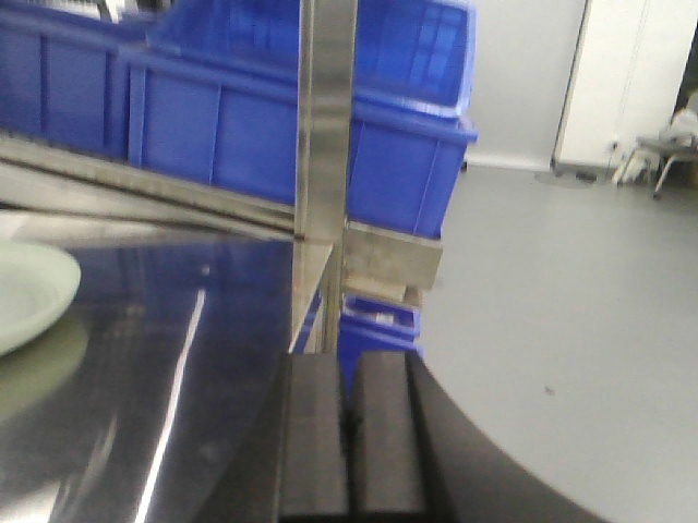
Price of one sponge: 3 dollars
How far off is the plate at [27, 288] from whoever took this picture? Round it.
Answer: 46 centimetres.
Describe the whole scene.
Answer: A dark, glossy tabletop fills the lower left, with part of a pale round dish on it and dark gripper fingers at the bottom of the view. Behind it are a metal post and large blue plastic containers. A plain grey floor stretches away on the right toward a pale wall.
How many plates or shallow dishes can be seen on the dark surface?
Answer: One.
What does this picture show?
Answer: A gripper points toward a dark, shiny surface with a pale dish at the left, with blue bins and a metal post behind it.
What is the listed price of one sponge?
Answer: One sponge is listed at 3 dollars.
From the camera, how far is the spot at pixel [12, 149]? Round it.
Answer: 73 centimetres.
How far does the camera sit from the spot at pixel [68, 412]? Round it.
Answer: 34 centimetres.
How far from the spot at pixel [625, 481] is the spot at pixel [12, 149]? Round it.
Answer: 152 centimetres.
